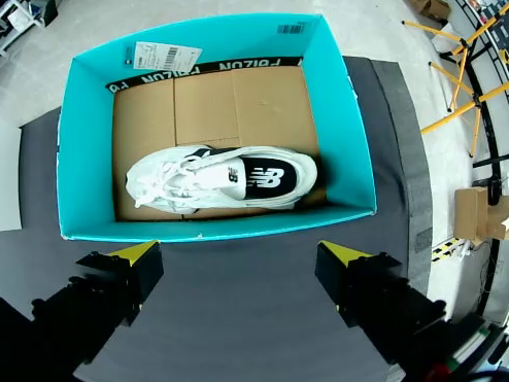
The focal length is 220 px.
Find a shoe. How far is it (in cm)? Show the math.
Location: (181, 179)
Edges: (221, 149), (221, 207)
Span in pixels = 207 - 149 = 58 px
Physical span ≈ 7.7 cm
Depth = focal length × physical span / span in pixels = 220 × 7.7 / 58 = 29.2 cm
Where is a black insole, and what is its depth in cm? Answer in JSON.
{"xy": [271, 177], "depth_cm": 31.8}
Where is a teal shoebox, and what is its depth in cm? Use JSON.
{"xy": [246, 40], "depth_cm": 30.5}
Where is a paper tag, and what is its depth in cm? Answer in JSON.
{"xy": [153, 56], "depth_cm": 30.5}
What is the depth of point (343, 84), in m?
0.245
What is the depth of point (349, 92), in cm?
23.4
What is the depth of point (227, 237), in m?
0.207
